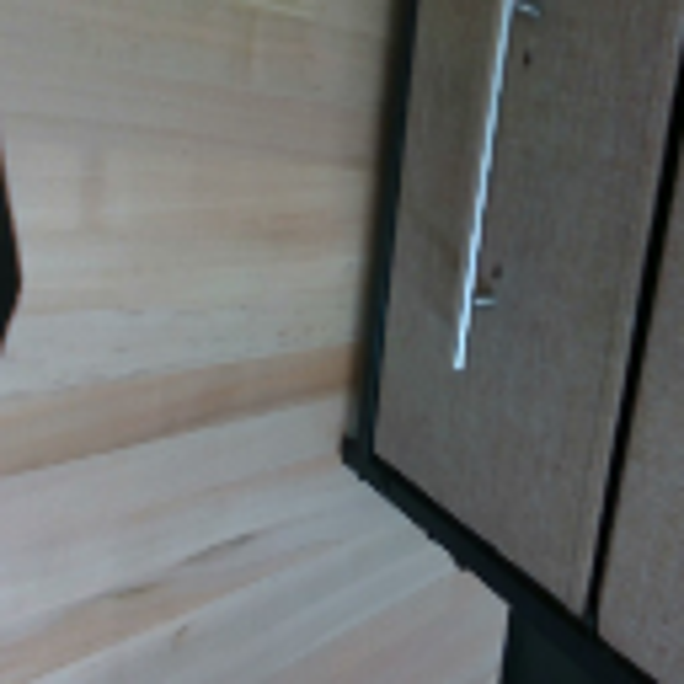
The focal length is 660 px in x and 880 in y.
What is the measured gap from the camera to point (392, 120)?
1.760 ft

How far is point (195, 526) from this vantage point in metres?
0.494

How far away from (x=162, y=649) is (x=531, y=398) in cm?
30.7

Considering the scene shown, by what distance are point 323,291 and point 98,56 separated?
21.5 centimetres

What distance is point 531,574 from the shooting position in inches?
19.33

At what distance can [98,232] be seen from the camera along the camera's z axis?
40.7 cm

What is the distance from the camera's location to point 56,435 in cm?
41.3

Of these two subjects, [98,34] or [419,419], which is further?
[419,419]

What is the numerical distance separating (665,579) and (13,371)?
0.413 meters

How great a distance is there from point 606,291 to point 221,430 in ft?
0.924

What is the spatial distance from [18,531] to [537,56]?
0.412 m

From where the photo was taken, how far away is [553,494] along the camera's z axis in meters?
0.481

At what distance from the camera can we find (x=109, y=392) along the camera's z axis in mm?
430

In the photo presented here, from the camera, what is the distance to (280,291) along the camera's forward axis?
506 mm

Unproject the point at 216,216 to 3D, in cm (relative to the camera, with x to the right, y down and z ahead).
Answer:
(-8.8, -6.4, 45.7)

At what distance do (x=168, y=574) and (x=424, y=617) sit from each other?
32.4 centimetres

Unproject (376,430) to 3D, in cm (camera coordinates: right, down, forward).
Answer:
(2.9, 5.8, 56.9)

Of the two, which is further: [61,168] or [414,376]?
[414,376]

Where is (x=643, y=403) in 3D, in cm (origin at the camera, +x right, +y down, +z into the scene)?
(19.6, 3.1, 43.4)

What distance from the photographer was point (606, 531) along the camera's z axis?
1.488ft
